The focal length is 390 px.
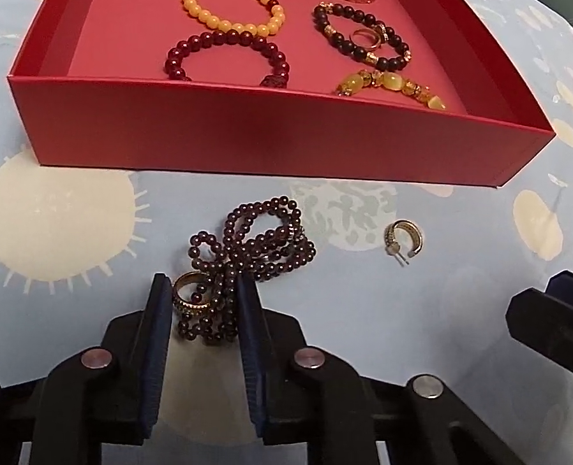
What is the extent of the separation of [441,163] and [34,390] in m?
0.18

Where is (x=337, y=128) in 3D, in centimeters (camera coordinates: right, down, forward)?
(1.9, -3.6, 13.7)

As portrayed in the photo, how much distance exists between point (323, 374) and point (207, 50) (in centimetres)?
17.1

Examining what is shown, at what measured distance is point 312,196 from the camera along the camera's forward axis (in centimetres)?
16.3

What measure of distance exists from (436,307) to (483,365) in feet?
0.12

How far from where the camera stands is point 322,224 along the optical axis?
15.9 centimetres

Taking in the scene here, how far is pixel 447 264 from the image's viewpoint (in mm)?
171

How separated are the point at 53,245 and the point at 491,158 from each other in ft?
0.64

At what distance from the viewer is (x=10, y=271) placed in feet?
0.36

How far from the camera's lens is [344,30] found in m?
0.23

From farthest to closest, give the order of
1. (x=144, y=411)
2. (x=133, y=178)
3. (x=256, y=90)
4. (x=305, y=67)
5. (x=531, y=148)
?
(x=305, y=67), (x=531, y=148), (x=133, y=178), (x=256, y=90), (x=144, y=411)

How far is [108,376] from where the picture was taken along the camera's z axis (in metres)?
0.07

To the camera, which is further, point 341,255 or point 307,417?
point 341,255

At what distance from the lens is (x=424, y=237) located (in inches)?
6.81

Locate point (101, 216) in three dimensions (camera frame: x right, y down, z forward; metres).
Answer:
(-0.067, -0.005, 0.131)

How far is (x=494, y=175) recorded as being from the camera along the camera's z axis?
0.19 metres

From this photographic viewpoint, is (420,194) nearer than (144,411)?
No

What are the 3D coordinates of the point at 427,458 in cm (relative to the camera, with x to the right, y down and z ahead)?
(2.8, 4.1, 6.0)

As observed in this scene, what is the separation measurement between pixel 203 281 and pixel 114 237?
3.6 centimetres

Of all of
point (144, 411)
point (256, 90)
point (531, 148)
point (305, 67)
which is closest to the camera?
point (144, 411)

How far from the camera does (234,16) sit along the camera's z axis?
205mm

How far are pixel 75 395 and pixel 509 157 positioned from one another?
202 mm

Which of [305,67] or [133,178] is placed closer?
[133,178]
